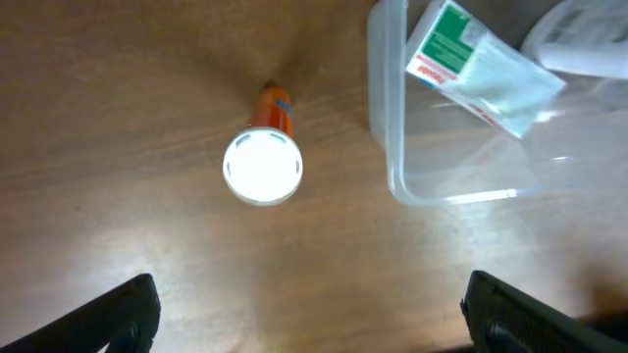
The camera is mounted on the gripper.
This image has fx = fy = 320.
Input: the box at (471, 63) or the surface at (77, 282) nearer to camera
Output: The box at (471, 63), I think.
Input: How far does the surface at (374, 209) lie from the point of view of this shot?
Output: Somewhere near 12.4 inches.
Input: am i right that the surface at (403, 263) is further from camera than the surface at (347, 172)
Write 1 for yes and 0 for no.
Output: 1
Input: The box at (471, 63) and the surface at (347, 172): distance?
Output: I'd say 5.2 inches.
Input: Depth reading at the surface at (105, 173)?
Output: 10.9 inches.
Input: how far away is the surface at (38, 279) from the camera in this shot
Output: I'd estimate 12.5 inches.
